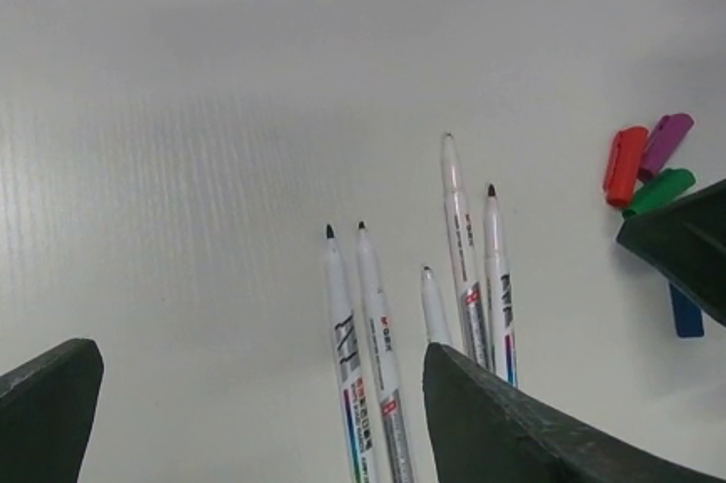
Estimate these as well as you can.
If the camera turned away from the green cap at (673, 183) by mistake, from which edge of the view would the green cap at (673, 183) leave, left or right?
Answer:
Right.
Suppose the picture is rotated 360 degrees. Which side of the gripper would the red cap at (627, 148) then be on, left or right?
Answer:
Right.
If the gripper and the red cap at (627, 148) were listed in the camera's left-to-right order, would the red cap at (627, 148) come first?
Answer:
No.
